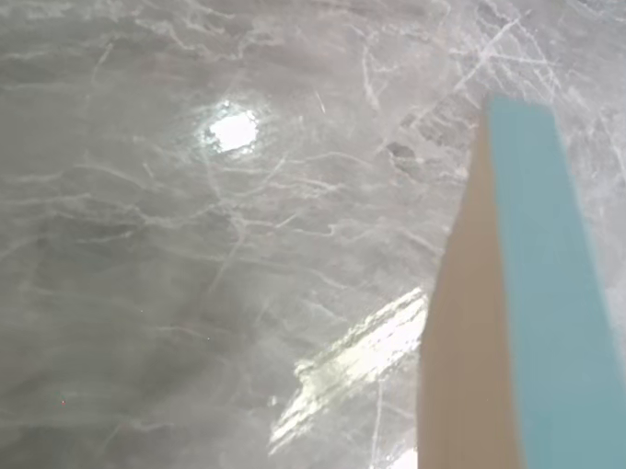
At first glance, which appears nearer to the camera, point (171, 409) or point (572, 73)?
point (171, 409)

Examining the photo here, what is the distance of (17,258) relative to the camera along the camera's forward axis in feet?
0.475

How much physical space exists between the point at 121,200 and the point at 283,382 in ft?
0.179

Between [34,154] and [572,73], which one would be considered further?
[572,73]

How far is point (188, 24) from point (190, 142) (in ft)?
0.087

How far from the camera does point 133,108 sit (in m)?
0.151

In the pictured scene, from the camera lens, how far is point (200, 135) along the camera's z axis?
15.5 centimetres

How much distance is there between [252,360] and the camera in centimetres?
15.7

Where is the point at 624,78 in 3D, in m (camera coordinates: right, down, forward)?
(0.106, -0.050, 0.191)

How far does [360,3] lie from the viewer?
16.6 centimetres

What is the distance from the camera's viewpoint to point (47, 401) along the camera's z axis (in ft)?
0.479

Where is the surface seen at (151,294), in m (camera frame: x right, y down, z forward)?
(-0.034, 0.012, 0.151)

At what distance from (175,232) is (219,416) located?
0.041 metres

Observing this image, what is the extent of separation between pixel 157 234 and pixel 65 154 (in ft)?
0.081

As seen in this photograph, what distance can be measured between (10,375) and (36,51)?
64mm

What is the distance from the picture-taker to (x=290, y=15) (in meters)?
0.161

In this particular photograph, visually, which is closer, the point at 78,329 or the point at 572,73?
the point at 78,329

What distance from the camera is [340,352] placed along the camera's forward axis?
0.534ft

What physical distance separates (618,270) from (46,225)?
16.0 cm

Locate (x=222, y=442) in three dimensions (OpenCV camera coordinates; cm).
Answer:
(-1.9, 4.5, 15.5)

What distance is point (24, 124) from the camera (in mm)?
146
